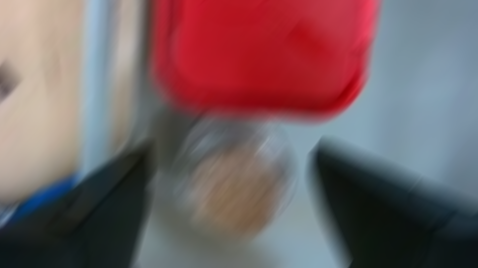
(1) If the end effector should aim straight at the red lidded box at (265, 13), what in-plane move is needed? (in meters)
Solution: right 0.002, up 0.050
